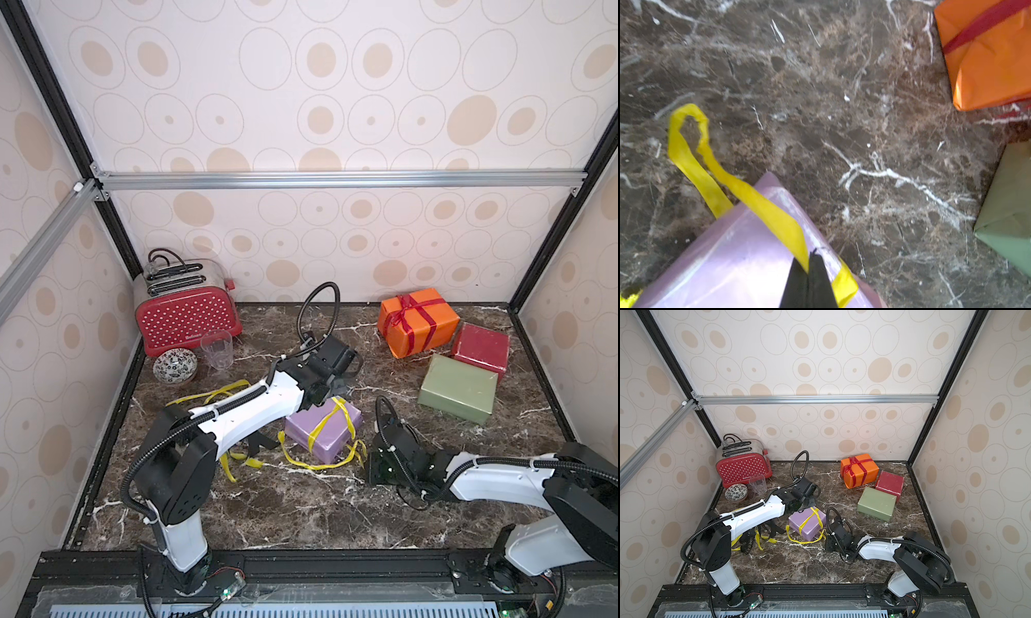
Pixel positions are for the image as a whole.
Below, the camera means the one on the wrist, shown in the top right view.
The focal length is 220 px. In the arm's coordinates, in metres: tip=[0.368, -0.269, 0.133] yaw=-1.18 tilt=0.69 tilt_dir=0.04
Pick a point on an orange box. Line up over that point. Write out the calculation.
Orange box: at (1019, 36)
Spot straight below the gripper: (787, 242)
Offset right in the image ~ 0.222 m
Offset up in the image ~ 0.167 m
Image right, in the arm's axes = (cos(yaw), sin(yaw)) = (cos(-1.18), sin(-1.18)) = (0.381, -0.925)
Image up, in the arm's axes = (-sin(yaw), cos(yaw)) = (0.925, 0.381)
Move = offset right * image right + offset up * image up = 0.222 * (0.381, -0.925) + 0.167 * (0.925, 0.381) = (0.239, -0.142) m
Goal = tip + move = (0.368, -0.269) + (0.239, -0.142) = (0.607, -0.411) m
Distance to move = sqrt(0.239**2 + (-0.142)**2) = 0.278 m
Lined up before moving (within 0.02 m)? 0.278 >= 0.02, so no
